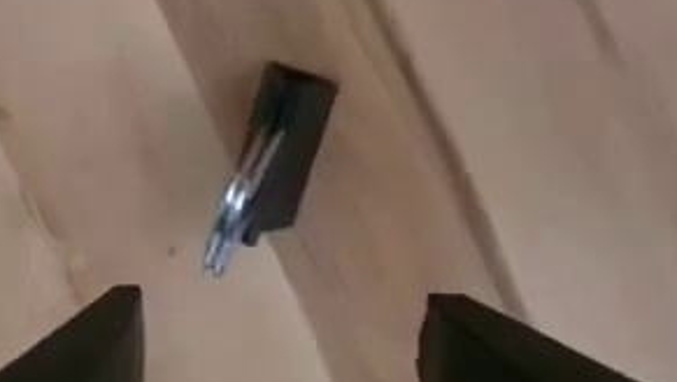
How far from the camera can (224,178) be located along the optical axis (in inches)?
6.30

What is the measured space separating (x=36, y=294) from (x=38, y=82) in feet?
0.171

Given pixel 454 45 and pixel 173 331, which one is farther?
pixel 173 331

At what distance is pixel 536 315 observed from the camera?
160 mm

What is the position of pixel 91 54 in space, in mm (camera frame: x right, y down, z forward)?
(-53, -29, 156)

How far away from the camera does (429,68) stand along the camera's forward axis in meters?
0.148

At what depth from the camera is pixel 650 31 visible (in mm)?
142

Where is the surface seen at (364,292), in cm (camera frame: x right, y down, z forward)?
(0.5, 2.1, 16.3)

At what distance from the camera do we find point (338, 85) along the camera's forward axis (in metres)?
0.151

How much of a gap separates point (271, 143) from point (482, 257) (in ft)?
0.157

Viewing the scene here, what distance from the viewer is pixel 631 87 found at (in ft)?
0.476

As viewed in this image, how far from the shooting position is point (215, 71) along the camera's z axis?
154 mm

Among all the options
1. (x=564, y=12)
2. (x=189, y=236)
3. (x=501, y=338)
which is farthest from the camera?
(x=189, y=236)

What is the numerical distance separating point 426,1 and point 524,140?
0.032 metres

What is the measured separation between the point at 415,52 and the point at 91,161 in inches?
2.89

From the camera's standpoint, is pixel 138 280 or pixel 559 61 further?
pixel 138 280

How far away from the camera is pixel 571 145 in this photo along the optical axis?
5.88 inches
